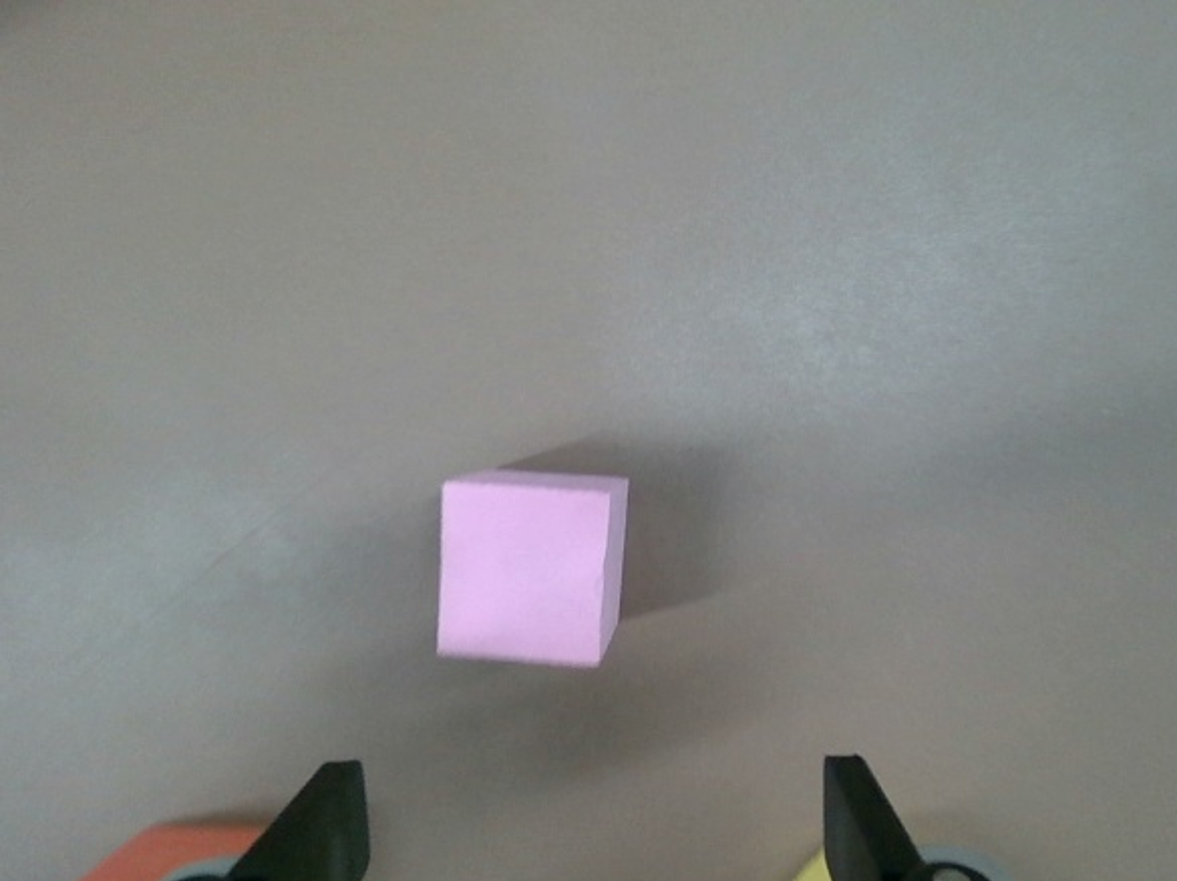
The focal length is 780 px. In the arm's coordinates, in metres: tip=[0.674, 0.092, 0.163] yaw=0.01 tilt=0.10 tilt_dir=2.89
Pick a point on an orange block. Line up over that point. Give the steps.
Orange block: at (127, 875)
Where the gripper would land: (658, 592)
Error right in the image ≈ -0.220 m
Error up in the image ≈ -0.113 m
Image right, in the arm's axes = (cos(yaw), sin(yaw)) = (cos(0.01), sin(0.01)) = (1.000, 0.010)
Image up, in the arm's axes = (-sin(yaw), cos(yaw)) = (-0.010, 1.000)
Move = error right × image right + error up × image up = -0.220 × (1.000, 0.010) + (-0.113) × (-0.010, 1.000) = (-0.219, -0.115) m
New position = tip + move = (0.674, 0.092) + (-0.219, -0.115) = (0.455, -0.023) m
Length of the move = √((-0.219)² + (-0.115)²) = 0.247 m
Already lined up (within 0.02 m)? 0.247 ≥ 0.02, so no
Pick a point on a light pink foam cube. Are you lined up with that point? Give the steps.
Light pink foam cube: at (534, 542)
Where the gripper would land: (658, 592)
Error right in the image ≈ -0.037 m
Error up in the image ≈ 0.032 m
Image right, in the arm's axes = (cos(yaw), sin(yaw)) = (cos(0.01), sin(0.01)) = (1.000, 0.010)
Image up, in the arm's axes = (-sin(yaw), cos(yaw)) = (-0.010, 1.000)
Move = error right × image right + error up × image up = -0.037 × (1.000, 0.010) + 0.032 × (-0.010, 1.000) = (-0.037, 0.032) m
New position = tip + move = (0.674, 0.092) + (-0.037, 0.032) = (0.637, 0.124) m
Length of the move = √((-0.037)² + 0.032²) = 0.049 m
Lined up (within 0.02 m)? 0.049 ≥ 0.02, so no
